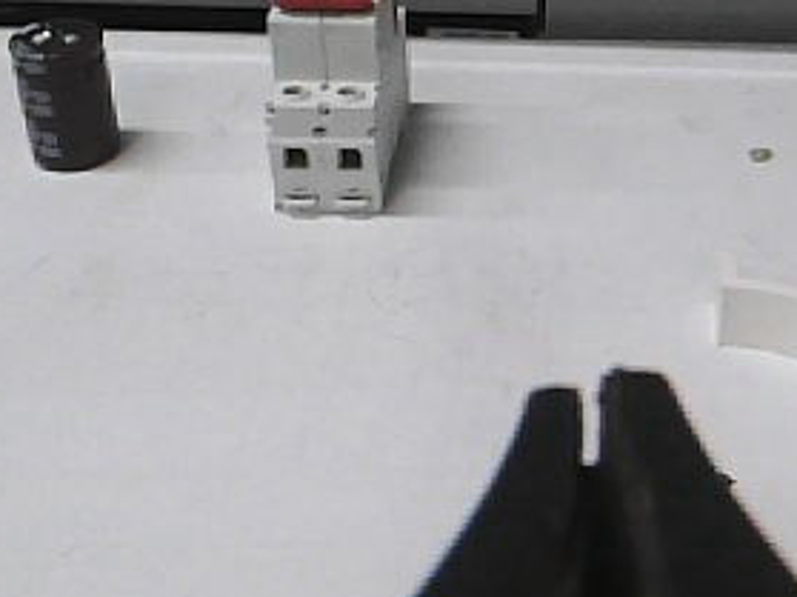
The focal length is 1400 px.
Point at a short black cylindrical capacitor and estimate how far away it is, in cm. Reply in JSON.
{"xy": [64, 81], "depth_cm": 47.5}
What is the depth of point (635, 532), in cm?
8.9
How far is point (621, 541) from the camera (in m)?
0.09
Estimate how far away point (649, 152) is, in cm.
51.0
